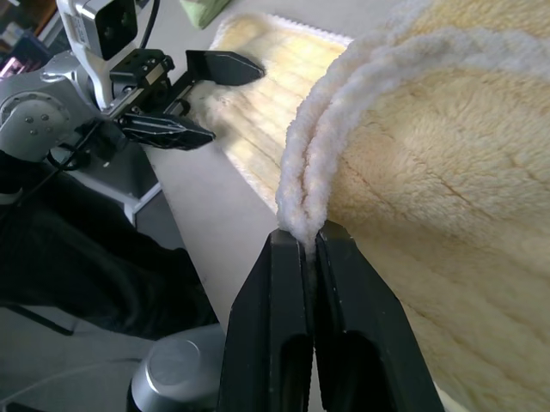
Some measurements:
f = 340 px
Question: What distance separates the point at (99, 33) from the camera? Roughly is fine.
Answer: 22 cm

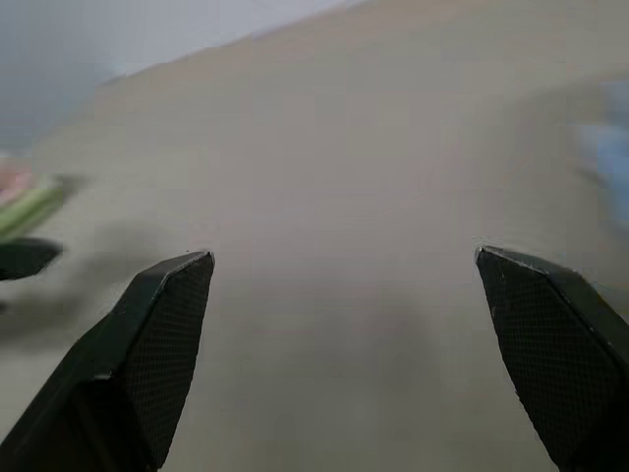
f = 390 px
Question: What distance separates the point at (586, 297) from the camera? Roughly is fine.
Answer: 7 cm

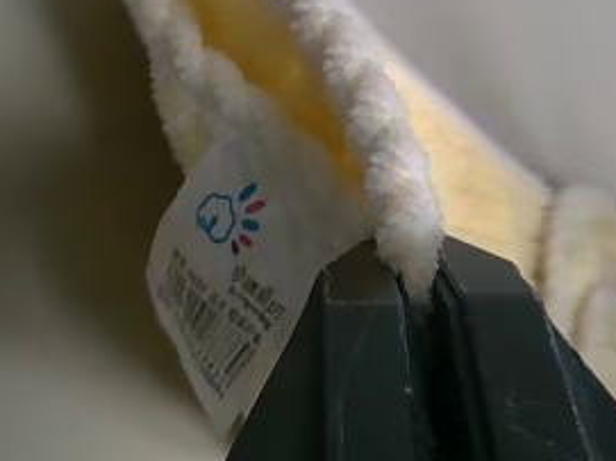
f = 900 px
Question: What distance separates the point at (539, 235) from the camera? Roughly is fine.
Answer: 29 cm

